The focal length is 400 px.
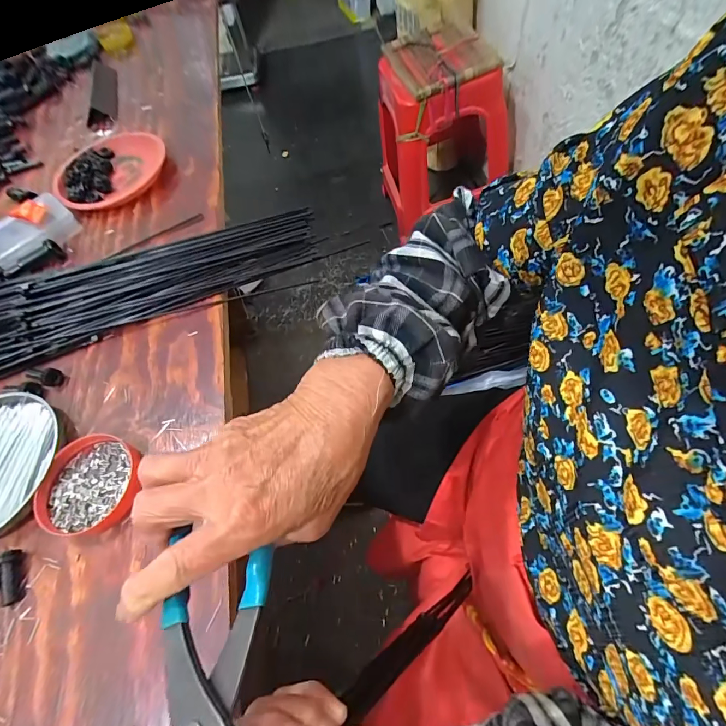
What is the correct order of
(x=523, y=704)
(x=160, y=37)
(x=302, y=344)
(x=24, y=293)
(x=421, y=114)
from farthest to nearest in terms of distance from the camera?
(x=302, y=344) > (x=421, y=114) > (x=160, y=37) > (x=24, y=293) > (x=523, y=704)

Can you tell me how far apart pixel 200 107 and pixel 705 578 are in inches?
29.75

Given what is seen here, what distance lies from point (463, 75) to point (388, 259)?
3.198ft

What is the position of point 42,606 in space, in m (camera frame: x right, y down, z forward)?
(-0.239, 0.181, 0.296)

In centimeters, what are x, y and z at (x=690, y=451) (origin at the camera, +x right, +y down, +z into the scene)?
(13.6, 3.7, 16.4)

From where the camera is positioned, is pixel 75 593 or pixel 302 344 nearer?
pixel 75 593

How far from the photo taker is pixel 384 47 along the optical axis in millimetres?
1007

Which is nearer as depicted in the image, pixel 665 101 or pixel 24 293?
pixel 665 101

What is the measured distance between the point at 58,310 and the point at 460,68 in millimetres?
1069

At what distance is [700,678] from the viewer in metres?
0.160

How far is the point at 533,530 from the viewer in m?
0.293

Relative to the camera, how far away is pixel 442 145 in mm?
1486

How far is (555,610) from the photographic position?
25.7 centimetres

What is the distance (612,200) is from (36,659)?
0.467 meters

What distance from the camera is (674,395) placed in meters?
0.172

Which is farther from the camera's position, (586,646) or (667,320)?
(586,646)

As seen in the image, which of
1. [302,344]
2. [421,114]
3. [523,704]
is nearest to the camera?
[523,704]

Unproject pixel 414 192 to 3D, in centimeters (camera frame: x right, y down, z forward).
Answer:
(18.3, -61.0, 142.2)

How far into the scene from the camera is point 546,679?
0.951 ft

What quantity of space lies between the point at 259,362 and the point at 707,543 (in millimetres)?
1182

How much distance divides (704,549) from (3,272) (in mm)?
677

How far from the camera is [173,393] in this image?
0.375 meters

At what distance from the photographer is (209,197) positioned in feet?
1.711
